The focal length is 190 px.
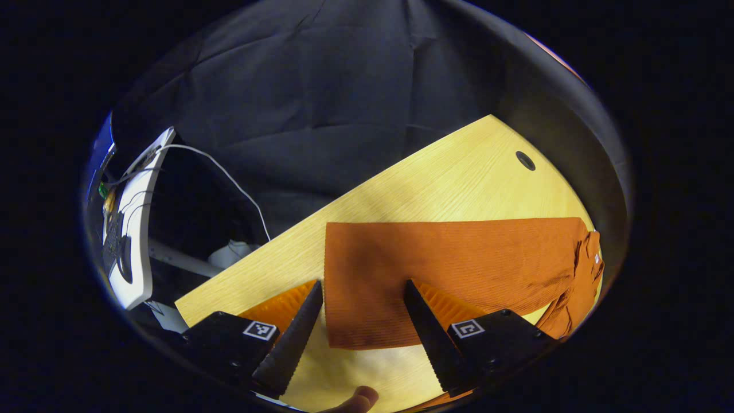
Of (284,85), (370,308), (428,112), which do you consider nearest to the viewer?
(370,308)

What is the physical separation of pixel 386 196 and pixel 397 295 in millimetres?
107

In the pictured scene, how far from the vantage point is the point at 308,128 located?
1.418ft

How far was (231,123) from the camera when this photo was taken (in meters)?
0.35

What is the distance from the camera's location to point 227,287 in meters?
0.12

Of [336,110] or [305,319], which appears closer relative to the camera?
[305,319]

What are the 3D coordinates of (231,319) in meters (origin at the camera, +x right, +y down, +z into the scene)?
(-0.070, 0.064, 0.060)

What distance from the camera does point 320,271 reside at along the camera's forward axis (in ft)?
0.47

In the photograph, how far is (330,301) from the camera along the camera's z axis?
0.422 ft

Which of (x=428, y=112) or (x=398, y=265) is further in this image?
(x=428, y=112)

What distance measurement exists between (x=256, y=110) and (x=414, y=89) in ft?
1.34

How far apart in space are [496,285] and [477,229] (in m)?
0.07

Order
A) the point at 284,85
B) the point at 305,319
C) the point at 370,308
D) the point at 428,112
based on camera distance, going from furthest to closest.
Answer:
the point at 428,112, the point at 284,85, the point at 370,308, the point at 305,319

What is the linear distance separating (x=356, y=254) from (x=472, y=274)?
0.11 m

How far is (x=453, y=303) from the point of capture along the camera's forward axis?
9.6cm

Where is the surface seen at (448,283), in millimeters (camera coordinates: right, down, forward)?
(71, 70, 135)

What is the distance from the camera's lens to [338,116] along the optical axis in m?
0.41

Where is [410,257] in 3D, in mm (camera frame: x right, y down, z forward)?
(39, 45, 150)

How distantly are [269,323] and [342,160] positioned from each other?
1.747 feet

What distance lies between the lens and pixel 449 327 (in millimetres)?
66

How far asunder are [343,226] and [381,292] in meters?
0.07

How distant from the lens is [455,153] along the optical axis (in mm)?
228
